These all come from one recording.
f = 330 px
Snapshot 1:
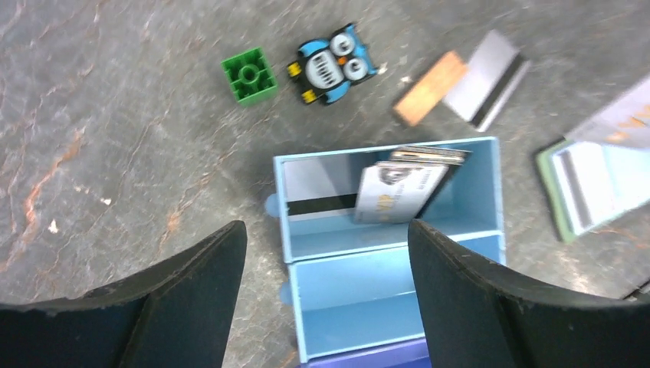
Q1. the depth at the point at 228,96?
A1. 0.287 meters

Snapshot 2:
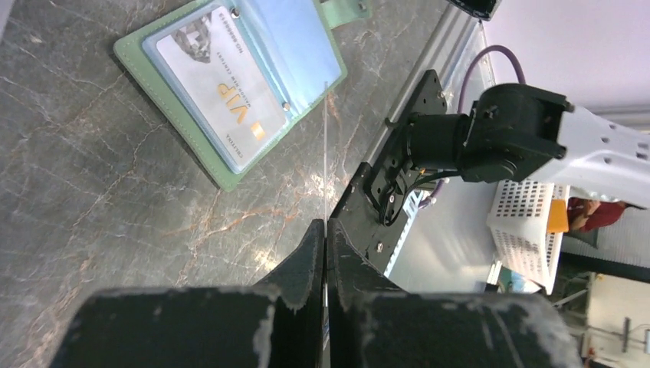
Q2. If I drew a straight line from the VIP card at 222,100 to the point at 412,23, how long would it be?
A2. 0.282 meters

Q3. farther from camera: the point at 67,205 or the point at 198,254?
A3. the point at 198,254

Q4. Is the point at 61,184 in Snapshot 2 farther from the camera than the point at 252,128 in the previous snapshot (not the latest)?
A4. no

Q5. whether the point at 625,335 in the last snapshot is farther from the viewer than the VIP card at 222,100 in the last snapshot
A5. yes

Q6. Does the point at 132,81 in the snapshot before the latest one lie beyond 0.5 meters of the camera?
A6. no

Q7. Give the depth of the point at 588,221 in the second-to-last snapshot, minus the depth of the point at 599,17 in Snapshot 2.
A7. -0.124 meters

